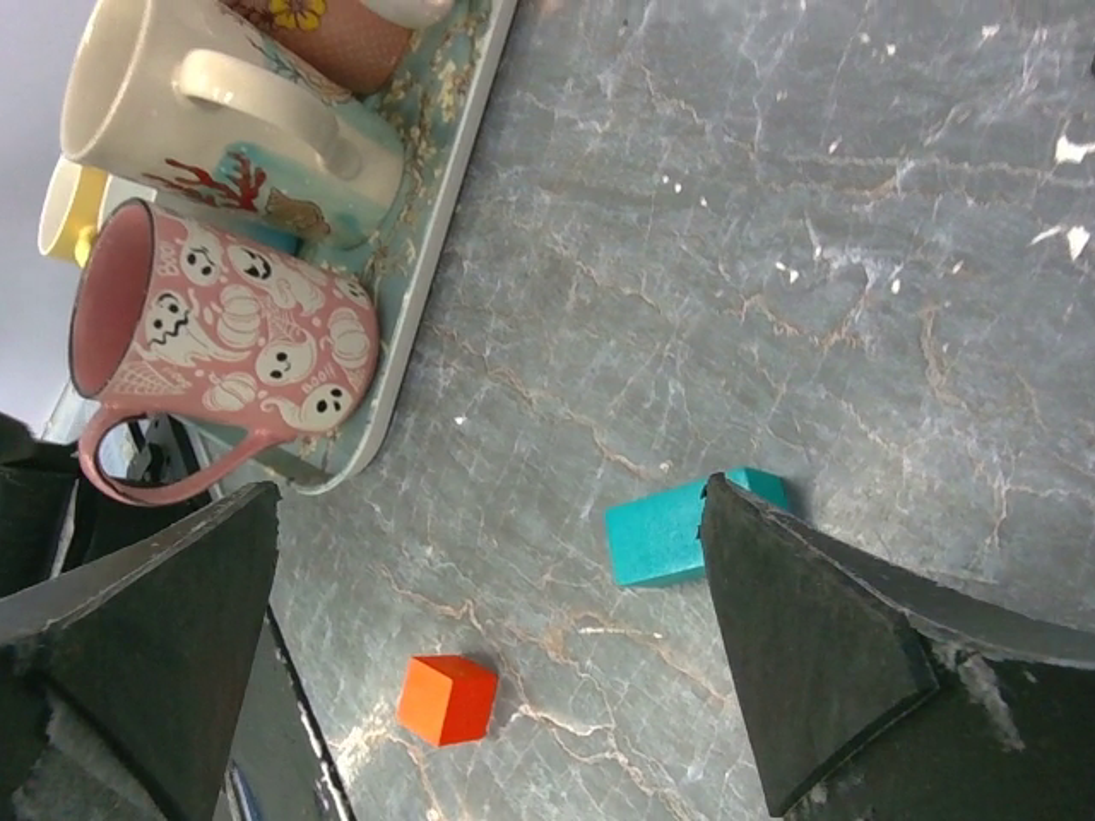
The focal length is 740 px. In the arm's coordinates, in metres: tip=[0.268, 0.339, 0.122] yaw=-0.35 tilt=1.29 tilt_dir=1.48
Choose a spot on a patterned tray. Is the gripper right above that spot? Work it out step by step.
Patterned tray: at (450, 190)
Going straight down, the gripper lands at: (733, 549)
Error right in the picture: about -0.117 m
Error up in the picture: about 0.178 m
Picture right, in the arm's axes = (cos(yaw), sin(yaw)) = (cos(-0.35), sin(-0.35)) = (0.939, -0.343)
Picture up, in the arm's axes = (-sin(yaw), cos(yaw)) = (0.343, 0.939)
Move = error right * picture right + error up * picture up = -0.117 * (0.939, -0.343) + 0.178 * (0.343, 0.939) = (-0.049, 0.207) m
Target = tip + move = (0.268, 0.339) + (-0.049, 0.207) = (0.219, 0.546) m
Distance to move = sqrt((-0.049)^2 + 0.207^2) = 0.213 m
Lined up (within 0.02 m)? 0.213 >= 0.02, so no
